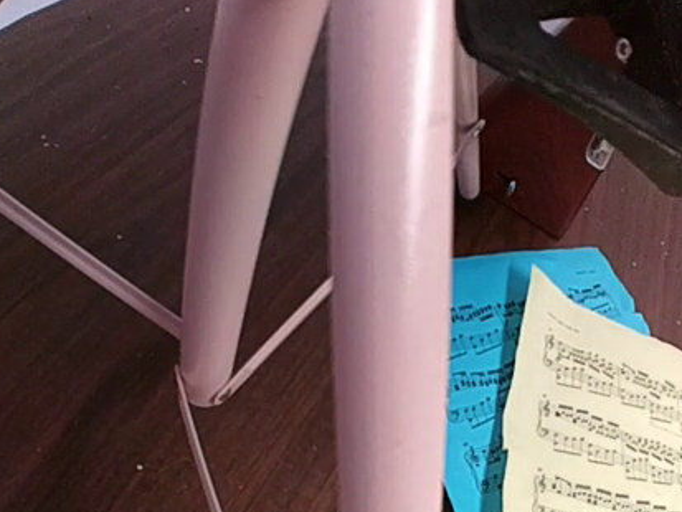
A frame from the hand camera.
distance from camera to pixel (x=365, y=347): 5.4cm.
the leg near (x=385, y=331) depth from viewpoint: 5.3cm.
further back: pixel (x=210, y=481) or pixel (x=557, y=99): Pixel (x=210, y=481).
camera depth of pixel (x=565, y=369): 30.7cm.
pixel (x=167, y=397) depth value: 23.7cm.
